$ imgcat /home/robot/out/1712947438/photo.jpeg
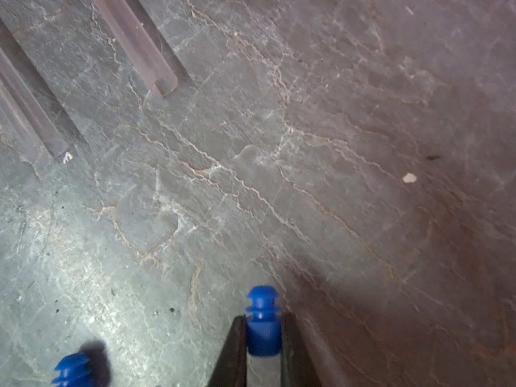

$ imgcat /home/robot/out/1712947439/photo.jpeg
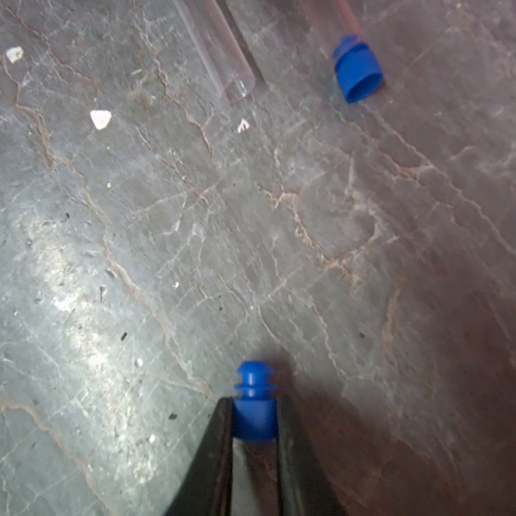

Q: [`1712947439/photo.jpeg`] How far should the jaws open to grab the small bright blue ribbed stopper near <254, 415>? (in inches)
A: 0.5
